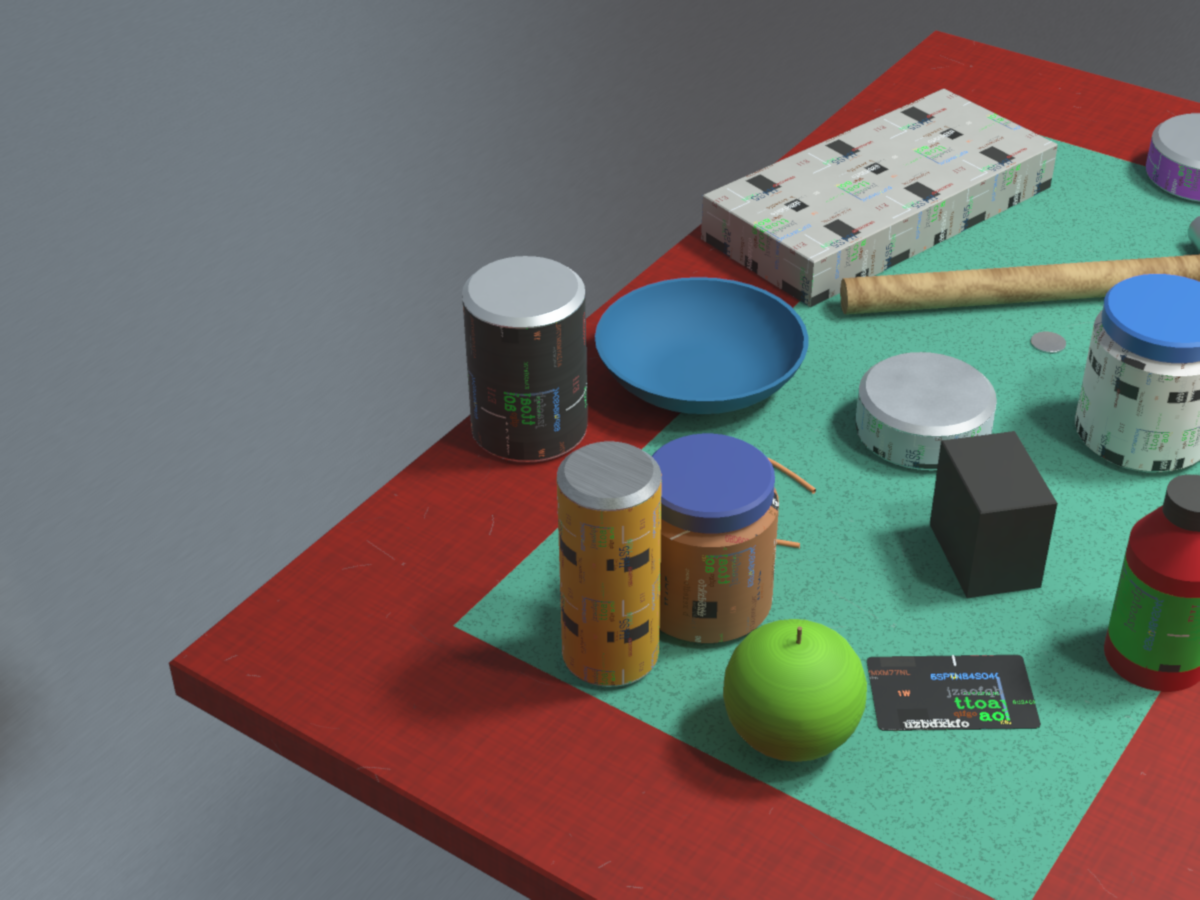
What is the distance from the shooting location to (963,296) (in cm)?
124.3

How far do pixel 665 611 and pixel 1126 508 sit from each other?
302mm

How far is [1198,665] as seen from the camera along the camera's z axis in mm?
968

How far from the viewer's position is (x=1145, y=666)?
96.8 centimetres

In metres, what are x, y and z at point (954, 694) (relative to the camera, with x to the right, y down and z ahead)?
(0.190, 0.131, 0.974)

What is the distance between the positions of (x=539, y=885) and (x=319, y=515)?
1314mm

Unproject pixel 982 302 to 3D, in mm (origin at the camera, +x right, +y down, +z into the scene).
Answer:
(263, -102, 1249)

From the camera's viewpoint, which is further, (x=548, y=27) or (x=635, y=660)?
(x=548, y=27)

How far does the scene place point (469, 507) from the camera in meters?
1.10

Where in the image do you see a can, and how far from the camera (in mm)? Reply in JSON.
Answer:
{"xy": [609, 562], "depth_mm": 919}

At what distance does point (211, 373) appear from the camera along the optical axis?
2390 mm

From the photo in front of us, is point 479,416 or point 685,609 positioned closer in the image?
point 685,609

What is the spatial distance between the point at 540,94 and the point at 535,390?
1.97 metres

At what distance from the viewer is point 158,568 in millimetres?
2096

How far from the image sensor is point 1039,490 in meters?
1.00

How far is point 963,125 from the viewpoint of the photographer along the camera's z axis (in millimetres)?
1381

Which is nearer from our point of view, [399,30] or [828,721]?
[828,721]

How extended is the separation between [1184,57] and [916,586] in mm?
2298
